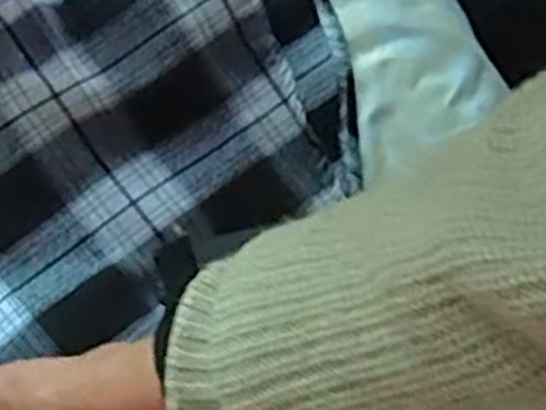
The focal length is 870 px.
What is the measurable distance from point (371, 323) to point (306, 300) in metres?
0.030

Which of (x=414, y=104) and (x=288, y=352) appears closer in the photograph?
(x=288, y=352)

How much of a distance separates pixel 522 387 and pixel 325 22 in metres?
0.347

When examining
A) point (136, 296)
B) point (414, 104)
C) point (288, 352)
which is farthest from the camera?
point (414, 104)

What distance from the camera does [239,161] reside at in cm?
53.3

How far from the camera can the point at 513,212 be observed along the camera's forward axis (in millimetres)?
262

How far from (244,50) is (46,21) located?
12.1 centimetres

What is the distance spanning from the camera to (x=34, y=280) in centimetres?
48.7

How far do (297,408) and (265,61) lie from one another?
10.92 inches

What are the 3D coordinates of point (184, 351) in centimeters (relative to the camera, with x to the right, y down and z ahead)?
(-3.5, 5.6, 33.9)

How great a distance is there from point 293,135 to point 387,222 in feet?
0.815

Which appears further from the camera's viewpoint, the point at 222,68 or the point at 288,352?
the point at 222,68

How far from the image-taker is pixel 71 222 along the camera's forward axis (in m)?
0.496

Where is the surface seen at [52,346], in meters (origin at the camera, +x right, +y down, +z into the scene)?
(-0.121, 0.077, 0.467)

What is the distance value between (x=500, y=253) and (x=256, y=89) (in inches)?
12.13

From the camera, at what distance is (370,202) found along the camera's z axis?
0.329 meters

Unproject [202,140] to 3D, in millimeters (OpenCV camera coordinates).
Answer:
(-44, -39, 530)

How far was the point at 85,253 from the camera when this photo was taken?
495 millimetres

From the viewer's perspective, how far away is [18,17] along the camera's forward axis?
19.71 inches

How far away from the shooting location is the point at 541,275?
243 millimetres

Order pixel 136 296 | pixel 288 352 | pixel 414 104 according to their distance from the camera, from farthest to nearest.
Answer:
pixel 414 104 → pixel 136 296 → pixel 288 352

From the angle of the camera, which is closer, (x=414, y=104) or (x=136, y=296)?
(x=136, y=296)

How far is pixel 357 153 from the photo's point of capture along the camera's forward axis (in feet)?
1.835
